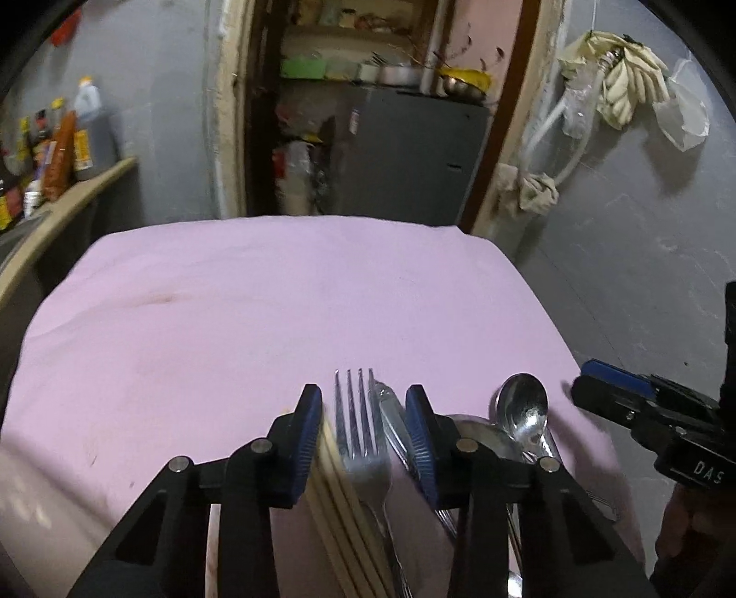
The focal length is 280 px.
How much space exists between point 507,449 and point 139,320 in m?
0.232

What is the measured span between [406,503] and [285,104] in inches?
73.32

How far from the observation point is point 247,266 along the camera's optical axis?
0.634ft

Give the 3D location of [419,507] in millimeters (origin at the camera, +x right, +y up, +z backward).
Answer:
(27, -91, -114)

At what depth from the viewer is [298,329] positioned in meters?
0.170

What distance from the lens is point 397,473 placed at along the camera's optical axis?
0.125m

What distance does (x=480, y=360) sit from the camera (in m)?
0.180

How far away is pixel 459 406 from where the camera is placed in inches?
6.10

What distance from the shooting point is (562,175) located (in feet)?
1.684

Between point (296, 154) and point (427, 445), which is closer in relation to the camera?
point (427, 445)

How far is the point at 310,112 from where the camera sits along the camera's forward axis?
4.441 feet

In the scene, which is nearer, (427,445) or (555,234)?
(427,445)

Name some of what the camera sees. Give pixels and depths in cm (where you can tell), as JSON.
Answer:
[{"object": "grey wall", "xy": [644, 221]}, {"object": "steel fork", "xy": [366, 428], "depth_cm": 13.8}, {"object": "pink cloth-covered table", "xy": [275, 294], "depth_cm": 18.3}, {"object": "knife", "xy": [391, 422], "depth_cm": 14.3}]

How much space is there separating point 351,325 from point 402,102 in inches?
36.03

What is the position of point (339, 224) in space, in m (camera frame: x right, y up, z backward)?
(-0.023, 0.089, -0.251)

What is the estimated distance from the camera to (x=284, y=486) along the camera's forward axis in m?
0.067

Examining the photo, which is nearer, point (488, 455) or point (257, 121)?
point (488, 455)

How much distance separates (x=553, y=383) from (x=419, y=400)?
0.142 metres
